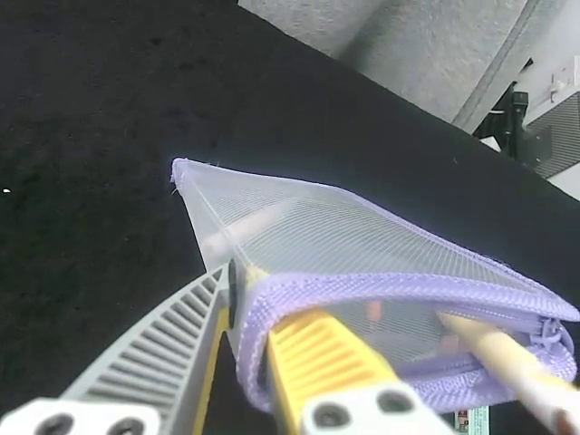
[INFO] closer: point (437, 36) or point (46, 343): point (46, 343)
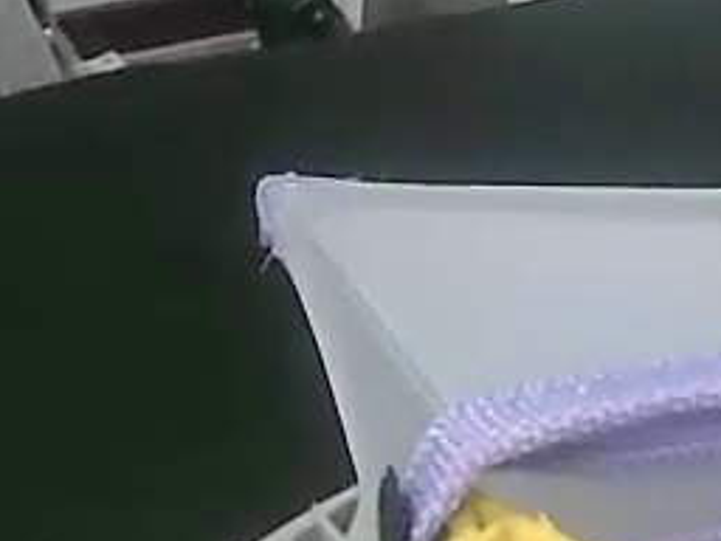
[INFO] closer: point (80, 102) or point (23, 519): point (23, 519)
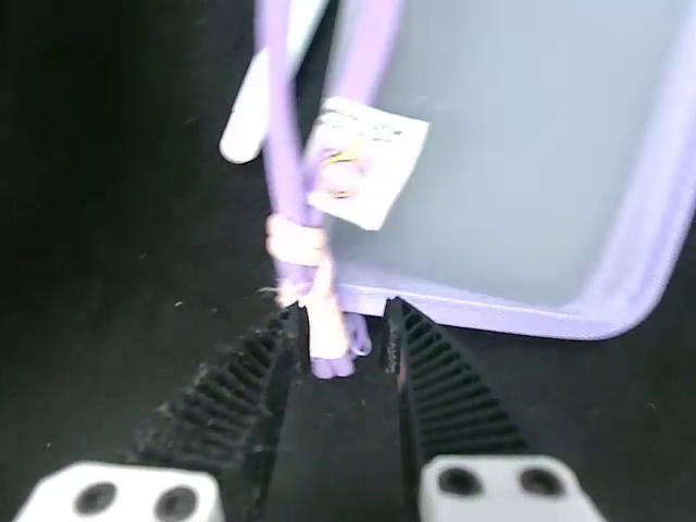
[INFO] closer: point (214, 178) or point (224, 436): point (224, 436)
